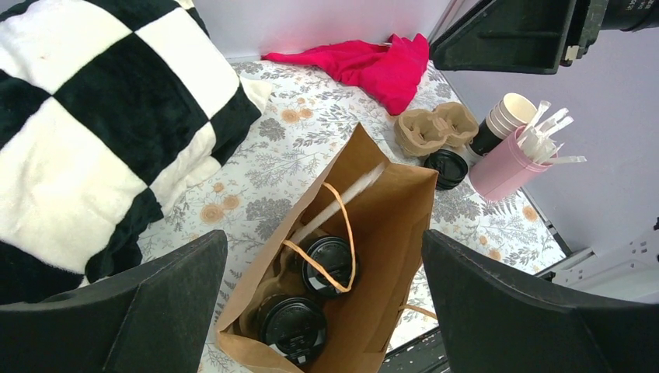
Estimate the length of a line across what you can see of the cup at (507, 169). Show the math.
Real size ≈ 9.9 cm
Edges: (493, 149), (519, 186)
Size in the image = sqrt((519 - 493)^2 + (186 - 149)^2) = 45 px
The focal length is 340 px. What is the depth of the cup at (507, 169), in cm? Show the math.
Distance from the camera = focal length * real size / size in the image = 340 * 9.9 / 45 = 74.8 cm
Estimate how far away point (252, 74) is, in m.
0.790
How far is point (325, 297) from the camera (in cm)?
46.7
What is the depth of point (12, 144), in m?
0.356
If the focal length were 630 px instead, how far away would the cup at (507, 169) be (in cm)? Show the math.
Distance from the camera = focal length * real size / size in the image = 630 * 9.9 / 45 = 138.6 cm
